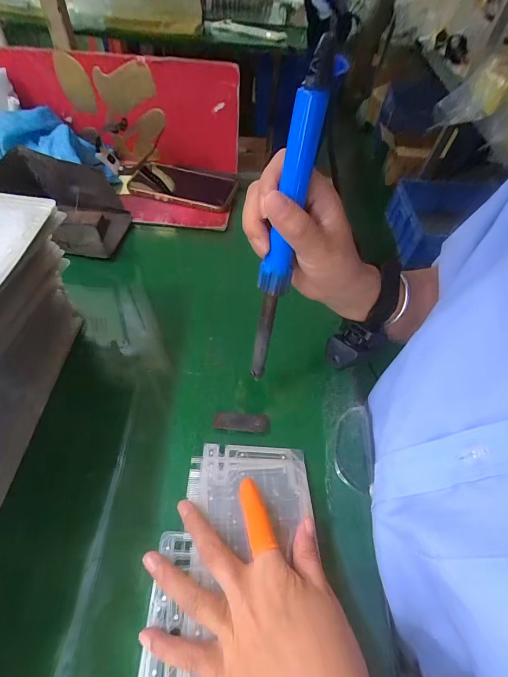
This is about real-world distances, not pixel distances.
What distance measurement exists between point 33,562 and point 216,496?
23.3cm

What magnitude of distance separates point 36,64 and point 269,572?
0.731 m

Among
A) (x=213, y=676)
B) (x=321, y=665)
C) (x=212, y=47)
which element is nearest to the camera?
(x=321, y=665)

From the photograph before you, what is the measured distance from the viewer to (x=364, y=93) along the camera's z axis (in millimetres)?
2280

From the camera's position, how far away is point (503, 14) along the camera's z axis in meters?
1.203

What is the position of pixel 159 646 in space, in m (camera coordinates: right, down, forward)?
(-0.064, 0.207, 0.200)

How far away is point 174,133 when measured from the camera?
56.7 centimetres

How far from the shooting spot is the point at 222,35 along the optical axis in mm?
1154

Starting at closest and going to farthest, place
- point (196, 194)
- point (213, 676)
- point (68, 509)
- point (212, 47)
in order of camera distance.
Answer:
1. point (213, 676)
2. point (68, 509)
3. point (196, 194)
4. point (212, 47)

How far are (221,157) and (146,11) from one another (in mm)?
875

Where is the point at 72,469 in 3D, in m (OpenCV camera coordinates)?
(-0.228, 0.165, 0.382)

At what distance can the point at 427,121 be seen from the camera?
1629 millimetres

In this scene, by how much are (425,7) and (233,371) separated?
2.408 meters

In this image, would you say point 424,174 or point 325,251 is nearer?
point 325,251

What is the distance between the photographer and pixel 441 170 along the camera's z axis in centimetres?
152.5

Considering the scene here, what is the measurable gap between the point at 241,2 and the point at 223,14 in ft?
0.289

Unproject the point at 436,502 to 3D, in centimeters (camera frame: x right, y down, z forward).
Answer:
(11.0, 10.0, 19.4)

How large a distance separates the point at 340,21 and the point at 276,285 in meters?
2.396

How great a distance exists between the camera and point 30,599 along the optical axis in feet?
0.978

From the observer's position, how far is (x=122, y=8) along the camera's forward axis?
1038 mm

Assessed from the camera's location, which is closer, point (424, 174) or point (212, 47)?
point (212, 47)

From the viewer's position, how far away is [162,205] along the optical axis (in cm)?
51.8

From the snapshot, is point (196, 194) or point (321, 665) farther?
point (196, 194)
